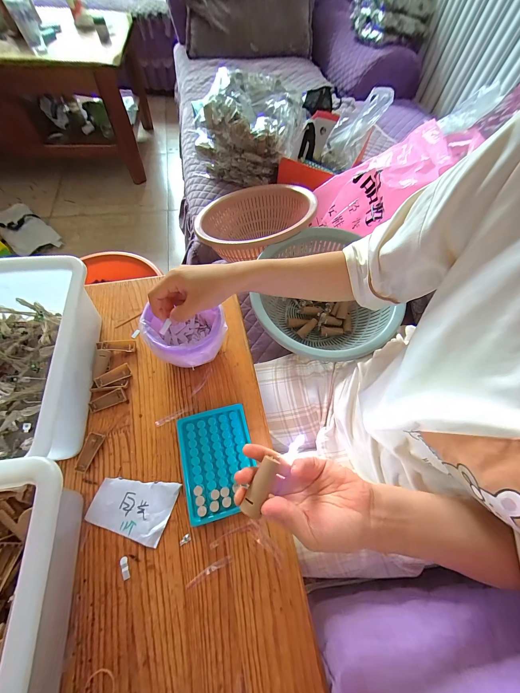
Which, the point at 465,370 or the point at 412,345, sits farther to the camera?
the point at 412,345

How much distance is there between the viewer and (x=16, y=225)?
1.110 meters

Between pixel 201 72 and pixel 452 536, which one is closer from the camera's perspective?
pixel 452 536

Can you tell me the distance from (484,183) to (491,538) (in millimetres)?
313

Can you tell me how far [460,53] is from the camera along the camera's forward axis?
0.923 metres

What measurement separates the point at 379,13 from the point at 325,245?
1126 mm

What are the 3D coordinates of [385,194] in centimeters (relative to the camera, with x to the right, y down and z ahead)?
(24.0, -29.2, 49.0)

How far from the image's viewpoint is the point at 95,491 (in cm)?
33.2

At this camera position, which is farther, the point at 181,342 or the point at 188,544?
the point at 181,342

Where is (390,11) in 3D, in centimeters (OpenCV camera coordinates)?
(46.8, -119.8, 91.5)

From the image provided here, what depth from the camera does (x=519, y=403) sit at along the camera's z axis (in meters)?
0.196

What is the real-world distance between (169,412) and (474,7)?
5.146 feet

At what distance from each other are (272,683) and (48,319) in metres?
0.540

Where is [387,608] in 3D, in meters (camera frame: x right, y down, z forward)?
(0.158, 0.325, 0.317)

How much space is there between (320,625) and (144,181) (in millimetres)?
1832

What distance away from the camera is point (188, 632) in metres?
0.281

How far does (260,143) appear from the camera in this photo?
2.085 feet

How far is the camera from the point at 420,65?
1.077 meters

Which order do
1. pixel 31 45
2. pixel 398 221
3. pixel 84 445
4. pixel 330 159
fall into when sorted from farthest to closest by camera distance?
pixel 31 45 → pixel 330 159 → pixel 84 445 → pixel 398 221

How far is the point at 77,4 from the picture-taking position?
1.090 metres

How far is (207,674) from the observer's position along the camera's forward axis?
267mm

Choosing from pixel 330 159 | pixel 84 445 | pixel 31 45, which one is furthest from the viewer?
pixel 31 45

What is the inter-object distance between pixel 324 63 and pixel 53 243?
4.842 ft
